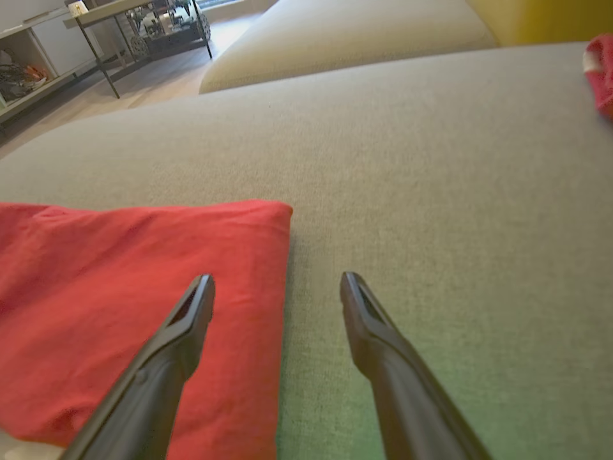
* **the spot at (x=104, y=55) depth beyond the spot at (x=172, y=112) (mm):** 2137
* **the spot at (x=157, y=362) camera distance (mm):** 68
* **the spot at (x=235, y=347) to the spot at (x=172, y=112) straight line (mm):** 349
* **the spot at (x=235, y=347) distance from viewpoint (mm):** 124
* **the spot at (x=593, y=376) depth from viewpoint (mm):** 123
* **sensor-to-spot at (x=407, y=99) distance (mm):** 283
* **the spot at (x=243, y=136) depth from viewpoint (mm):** 286
